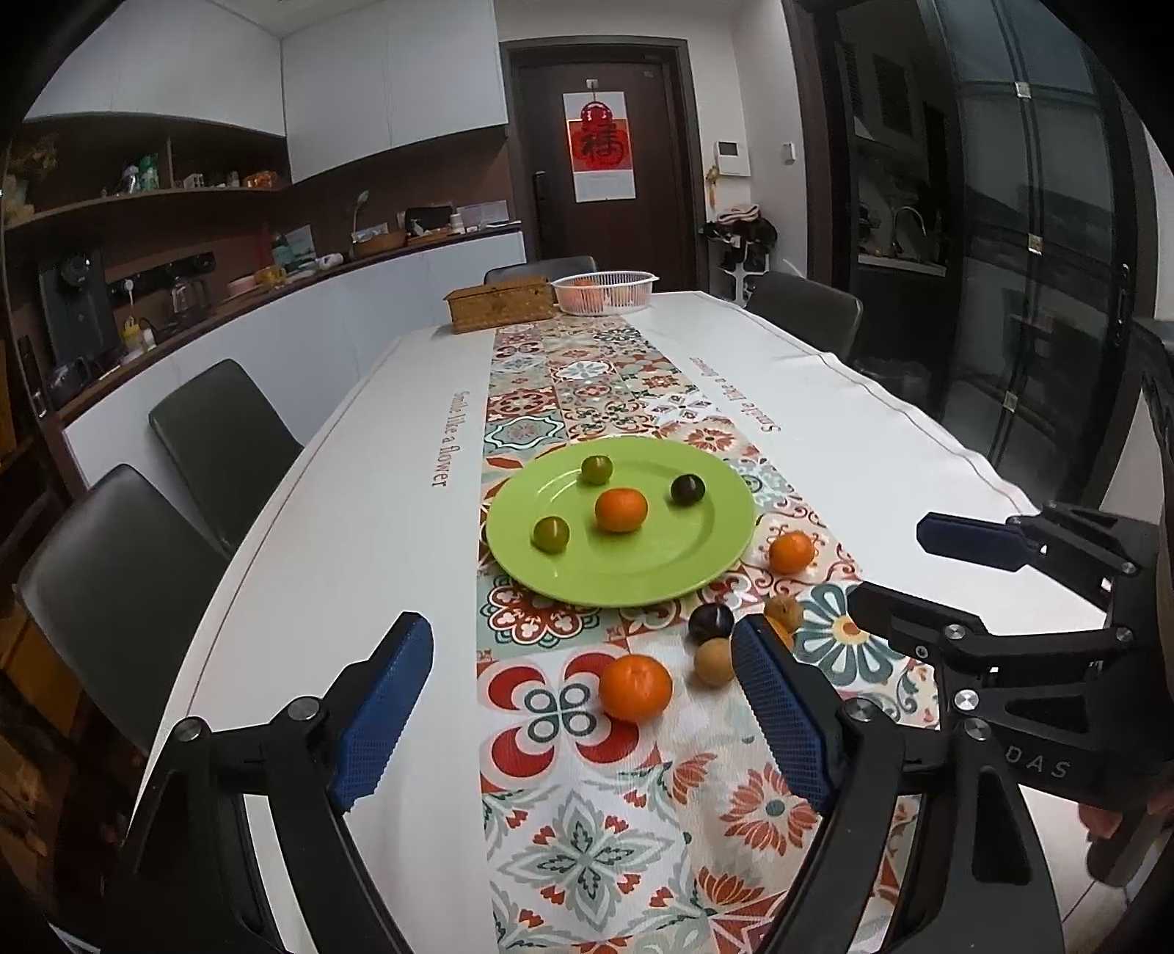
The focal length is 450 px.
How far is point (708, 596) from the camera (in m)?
0.30
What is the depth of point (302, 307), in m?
1.38
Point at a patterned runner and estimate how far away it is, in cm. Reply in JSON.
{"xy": [666, 836], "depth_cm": 17.6}
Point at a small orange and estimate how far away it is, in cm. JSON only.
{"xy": [621, 508], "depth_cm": 34.6}
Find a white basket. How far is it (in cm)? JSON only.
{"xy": [593, 293], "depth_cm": 97.9}
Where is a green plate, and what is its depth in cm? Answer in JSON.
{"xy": [682, 548], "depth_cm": 34.1}
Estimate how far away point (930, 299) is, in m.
1.75
